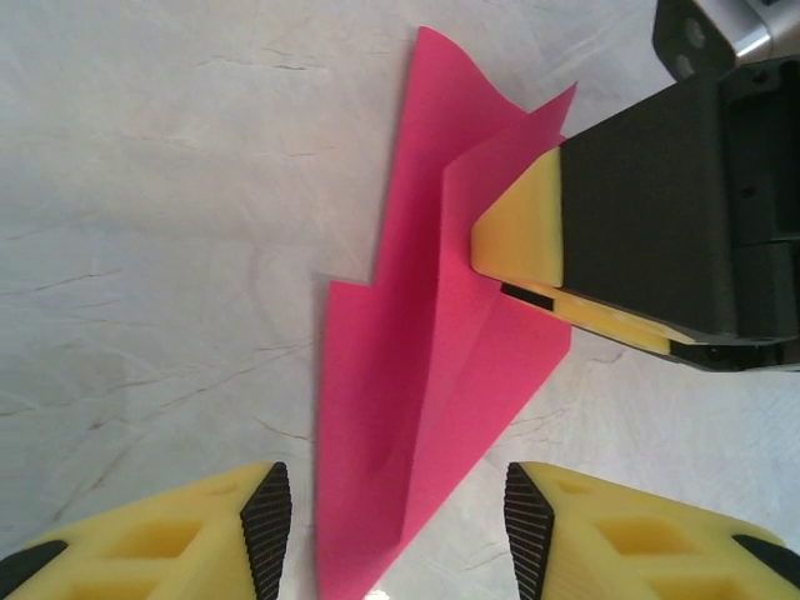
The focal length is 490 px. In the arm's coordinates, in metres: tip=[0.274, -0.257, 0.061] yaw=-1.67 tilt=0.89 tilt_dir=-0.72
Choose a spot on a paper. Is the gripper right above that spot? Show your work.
Paper: pixel (438, 356)
Where the gripper would land: (297, 469)
Offset right in the picture ~ 0.040 m
Offset up in the picture ~ 0.031 m
Picture right, in the arm's axes = (cos(yaw), sin(yaw)) = (cos(-1.67), sin(-1.67)) = (-0.099, -0.995)
Picture up, in the arm's axes = (-sin(yaw), cos(yaw)) = (0.995, -0.099)
Move = offset right * picture right + offset up * picture up = 0.040 * (-0.099, -0.995) + 0.031 * (0.995, -0.099) = (0.027, -0.043) m
Goal = tip + move = (0.274, -0.257) + (0.027, -0.043) = (0.301, -0.300) m
Distance to move = sqrt(0.027**2 + (-0.043)**2) = 0.051 m
Lined up (within 0.02 m)? 0.051 >= 0.02, so no
